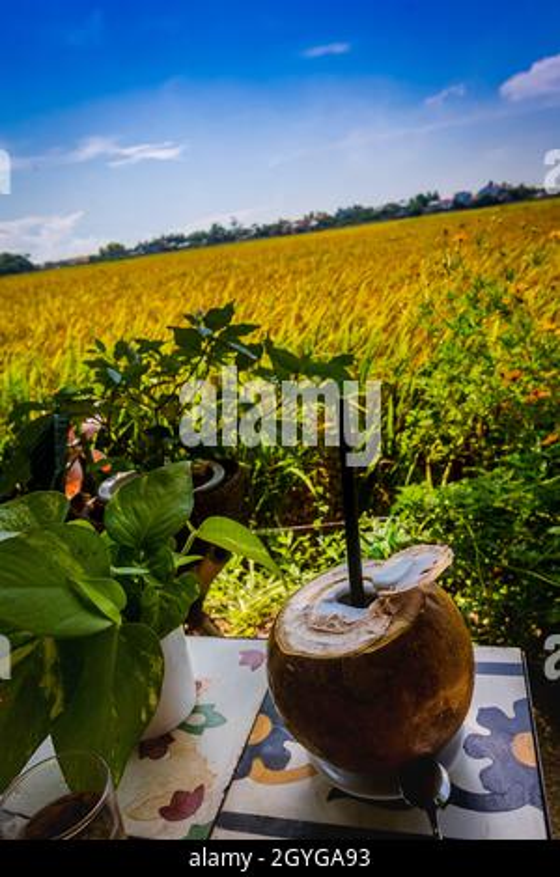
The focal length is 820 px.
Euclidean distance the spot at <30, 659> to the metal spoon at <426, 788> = 25.5 cm
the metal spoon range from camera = 50.9 cm
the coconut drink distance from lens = 48.2 cm
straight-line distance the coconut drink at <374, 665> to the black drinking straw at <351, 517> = 9.6 cm
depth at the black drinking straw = 53.1 cm
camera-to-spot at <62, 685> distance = 48.4 cm
